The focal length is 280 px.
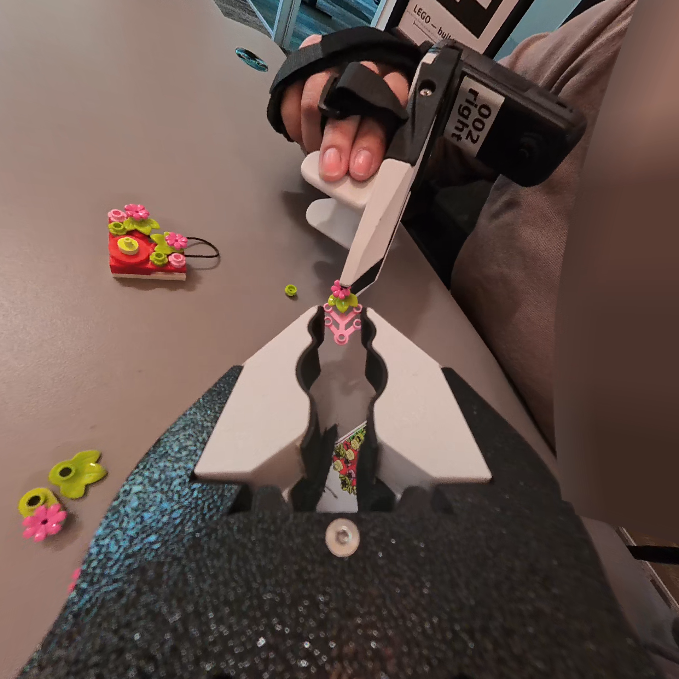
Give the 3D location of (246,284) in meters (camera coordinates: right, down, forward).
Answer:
(-0.058, -0.034, 0.177)

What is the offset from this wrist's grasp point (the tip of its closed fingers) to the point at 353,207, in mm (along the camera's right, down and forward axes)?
(7, -53, -6)

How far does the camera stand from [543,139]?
0.174 metres

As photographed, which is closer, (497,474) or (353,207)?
(497,474)

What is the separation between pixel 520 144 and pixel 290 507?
9.83 inches

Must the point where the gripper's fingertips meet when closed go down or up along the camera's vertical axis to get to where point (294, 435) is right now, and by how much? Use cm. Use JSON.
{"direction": "down", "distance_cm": 3.9}

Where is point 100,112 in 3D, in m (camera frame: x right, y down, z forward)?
(-0.154, -0.146, 0.184)

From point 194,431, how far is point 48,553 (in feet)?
0.252

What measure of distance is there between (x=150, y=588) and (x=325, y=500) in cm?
10.7

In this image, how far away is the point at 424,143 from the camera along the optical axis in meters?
0.135

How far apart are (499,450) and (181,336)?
144 mm

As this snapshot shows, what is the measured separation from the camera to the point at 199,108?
233 millimetres

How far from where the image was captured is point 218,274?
0.561ft

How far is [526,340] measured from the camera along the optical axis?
0.245 metres

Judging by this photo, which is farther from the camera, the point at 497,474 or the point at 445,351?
the point at 445,351

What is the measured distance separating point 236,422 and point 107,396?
0.082 m

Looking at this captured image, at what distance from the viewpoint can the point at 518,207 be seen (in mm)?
261

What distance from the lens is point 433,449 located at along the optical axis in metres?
0.069

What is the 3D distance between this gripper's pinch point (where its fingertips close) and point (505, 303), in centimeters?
18.2

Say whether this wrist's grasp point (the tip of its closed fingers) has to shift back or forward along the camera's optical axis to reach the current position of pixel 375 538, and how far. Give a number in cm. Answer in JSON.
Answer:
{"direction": "back", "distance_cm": 10.3}

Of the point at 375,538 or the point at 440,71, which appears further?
the point at 440,71

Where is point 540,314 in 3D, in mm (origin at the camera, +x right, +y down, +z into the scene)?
(166, -21, 235)

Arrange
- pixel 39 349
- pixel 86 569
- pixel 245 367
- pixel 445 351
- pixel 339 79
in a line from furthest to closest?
pixel 445 351 → pixel 339 79 → pixel 39 349 → pixel 245 367 → pixel 86 569

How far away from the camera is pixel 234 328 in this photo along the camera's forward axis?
6.30 inches

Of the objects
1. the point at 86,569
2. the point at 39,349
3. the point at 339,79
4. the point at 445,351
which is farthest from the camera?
the point at 445,351

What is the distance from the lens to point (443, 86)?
13.6cm
